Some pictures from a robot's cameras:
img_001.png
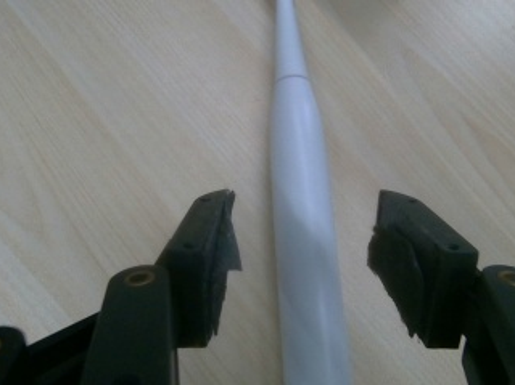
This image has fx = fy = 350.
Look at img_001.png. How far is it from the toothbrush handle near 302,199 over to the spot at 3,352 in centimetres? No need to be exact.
Straight line: 11 cm.

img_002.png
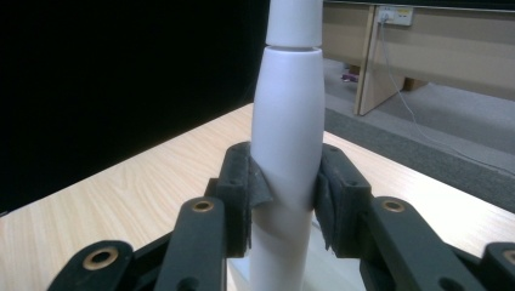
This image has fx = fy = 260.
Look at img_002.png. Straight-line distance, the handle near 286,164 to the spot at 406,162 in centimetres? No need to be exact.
Best guess: 169 cm.

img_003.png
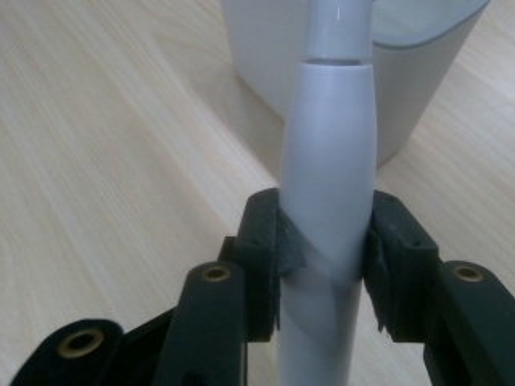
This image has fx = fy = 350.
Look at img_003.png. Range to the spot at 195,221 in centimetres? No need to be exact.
23 cm, roughly.

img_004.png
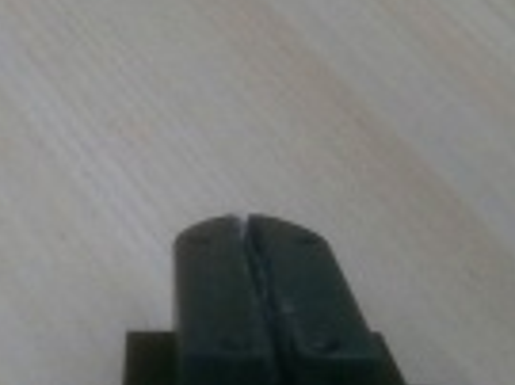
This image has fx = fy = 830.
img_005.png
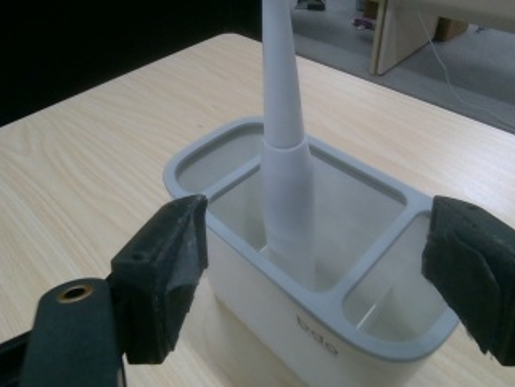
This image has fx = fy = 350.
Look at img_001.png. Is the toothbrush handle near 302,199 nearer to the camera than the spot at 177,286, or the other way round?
The closer one is the spot at 177,286.

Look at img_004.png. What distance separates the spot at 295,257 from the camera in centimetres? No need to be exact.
That's 9 cm.

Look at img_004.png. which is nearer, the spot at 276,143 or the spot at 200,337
Pretty sure it's the spot at 200,337.

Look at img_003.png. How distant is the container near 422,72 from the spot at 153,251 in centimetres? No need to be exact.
Somewhere around 18 cm.

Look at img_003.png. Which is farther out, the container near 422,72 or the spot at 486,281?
The container near 422,72 is the more distant one.

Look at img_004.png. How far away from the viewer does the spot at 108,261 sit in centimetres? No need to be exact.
Approximately 13 cm.

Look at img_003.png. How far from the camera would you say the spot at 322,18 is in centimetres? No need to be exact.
It's 7 cm away.

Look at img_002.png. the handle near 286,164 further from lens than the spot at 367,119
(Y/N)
N.

